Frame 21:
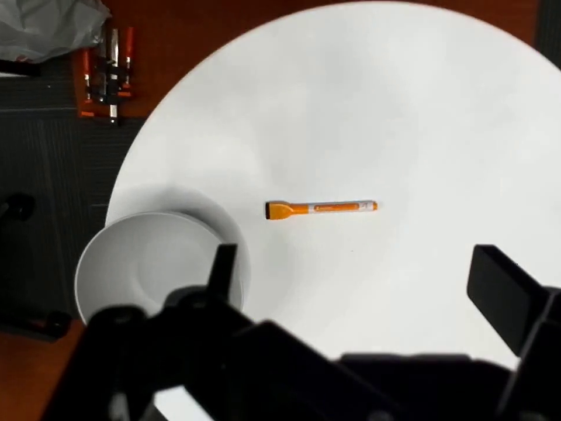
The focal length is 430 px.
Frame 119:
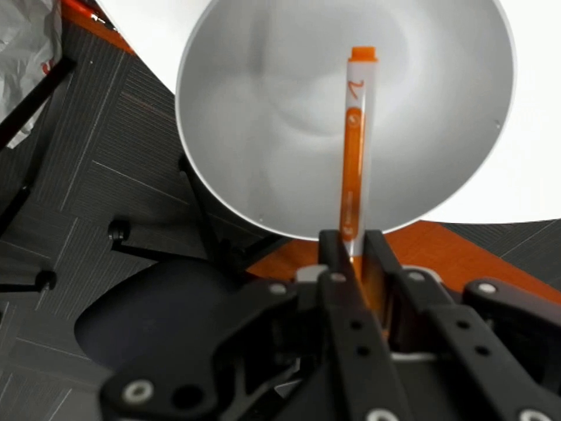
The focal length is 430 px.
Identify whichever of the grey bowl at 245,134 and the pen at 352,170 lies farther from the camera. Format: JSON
{"result": "grey bowl"}
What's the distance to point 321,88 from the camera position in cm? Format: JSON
{"result_cm": 26.8}
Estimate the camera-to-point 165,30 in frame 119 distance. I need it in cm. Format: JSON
{"result_cm": 25.0}
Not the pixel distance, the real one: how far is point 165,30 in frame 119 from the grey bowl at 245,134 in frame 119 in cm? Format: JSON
{"result_cm": 7.7}
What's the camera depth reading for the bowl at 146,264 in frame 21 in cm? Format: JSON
{"result_cm": 47.7}
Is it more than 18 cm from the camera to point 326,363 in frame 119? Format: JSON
{"result": false}
